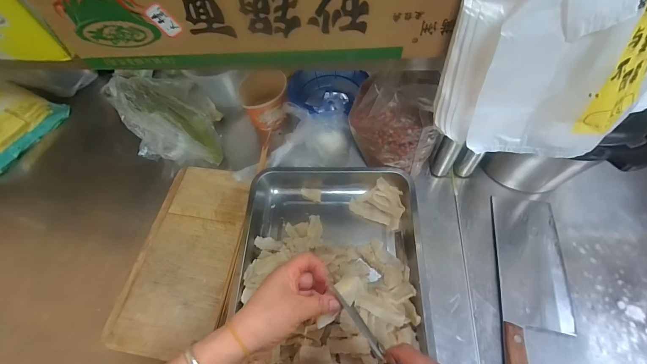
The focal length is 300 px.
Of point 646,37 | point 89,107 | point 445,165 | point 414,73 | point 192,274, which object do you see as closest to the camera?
point 646,37

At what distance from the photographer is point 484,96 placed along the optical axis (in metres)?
0.29

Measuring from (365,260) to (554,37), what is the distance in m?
0.37

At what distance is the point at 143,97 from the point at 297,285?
0.62 m

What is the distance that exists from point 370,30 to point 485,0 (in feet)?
0.35

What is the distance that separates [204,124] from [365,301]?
492 millimetres

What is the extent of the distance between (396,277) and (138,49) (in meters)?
0.47

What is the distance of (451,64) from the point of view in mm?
314

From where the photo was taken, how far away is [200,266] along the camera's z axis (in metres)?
0.52

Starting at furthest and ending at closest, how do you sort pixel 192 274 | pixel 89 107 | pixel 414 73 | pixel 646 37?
pixel 89 107 → pixel 192 274 → pixel 414 73 → pixel 646 37

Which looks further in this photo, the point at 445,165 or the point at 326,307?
the point at 445,165

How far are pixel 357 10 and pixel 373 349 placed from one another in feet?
1.16

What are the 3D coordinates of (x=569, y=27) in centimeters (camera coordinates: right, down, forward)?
(19.1, -12.0, 22.9)

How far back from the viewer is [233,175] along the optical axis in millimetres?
591

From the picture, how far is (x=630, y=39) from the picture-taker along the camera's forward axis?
9.23 inches

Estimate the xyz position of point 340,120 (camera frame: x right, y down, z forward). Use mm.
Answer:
(33, -120, 576)

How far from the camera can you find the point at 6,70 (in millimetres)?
710

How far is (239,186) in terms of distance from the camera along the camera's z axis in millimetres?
583

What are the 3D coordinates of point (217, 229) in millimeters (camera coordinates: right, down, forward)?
(-196, 88, 550)

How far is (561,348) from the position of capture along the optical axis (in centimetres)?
44.9

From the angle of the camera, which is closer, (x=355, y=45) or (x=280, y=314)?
(x=280, y=314)

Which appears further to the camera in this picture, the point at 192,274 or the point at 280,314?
the point at 192,274

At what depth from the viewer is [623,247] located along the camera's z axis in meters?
0.52
